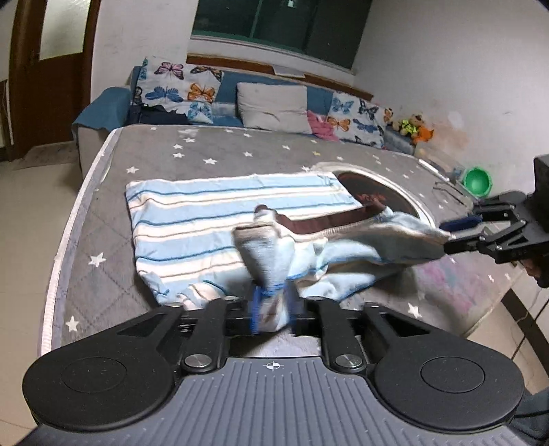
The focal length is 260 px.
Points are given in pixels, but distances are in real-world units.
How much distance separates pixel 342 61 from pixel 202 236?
131.63 inches

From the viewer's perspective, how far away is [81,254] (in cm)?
24.4

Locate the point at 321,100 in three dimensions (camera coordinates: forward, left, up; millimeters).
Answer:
(2085, -421, 1143)

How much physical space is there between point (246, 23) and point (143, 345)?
2.998 meters

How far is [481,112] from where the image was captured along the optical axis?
143.1cm

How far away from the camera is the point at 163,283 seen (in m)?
0.239

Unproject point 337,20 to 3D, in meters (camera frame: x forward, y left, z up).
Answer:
(2.307, -0.763, 2.521)

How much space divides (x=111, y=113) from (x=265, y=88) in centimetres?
120.2

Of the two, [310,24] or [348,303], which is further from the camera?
[310,24]

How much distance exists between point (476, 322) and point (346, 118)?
7.115ft

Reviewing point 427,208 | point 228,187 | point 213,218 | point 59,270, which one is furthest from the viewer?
point 427,208

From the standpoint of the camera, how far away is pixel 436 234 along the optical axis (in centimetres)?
25.3

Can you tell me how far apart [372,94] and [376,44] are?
0.669 m

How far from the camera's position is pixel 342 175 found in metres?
0.609

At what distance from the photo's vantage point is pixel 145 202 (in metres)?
0.332

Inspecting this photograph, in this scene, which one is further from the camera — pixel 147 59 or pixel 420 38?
pixel 420 38

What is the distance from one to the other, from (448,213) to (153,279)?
741mm

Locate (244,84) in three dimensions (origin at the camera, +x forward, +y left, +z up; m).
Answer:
(1.770, 0.233, 1.113)

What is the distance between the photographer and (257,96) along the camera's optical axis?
1.811 meters

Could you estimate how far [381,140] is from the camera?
2181 mm

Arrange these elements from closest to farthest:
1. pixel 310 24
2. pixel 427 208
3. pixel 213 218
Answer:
1. pixel 213 218
2. pixel 427 208
3. pixel 310 24

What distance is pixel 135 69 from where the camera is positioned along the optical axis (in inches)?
55.41

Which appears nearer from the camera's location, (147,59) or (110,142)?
(110,142)
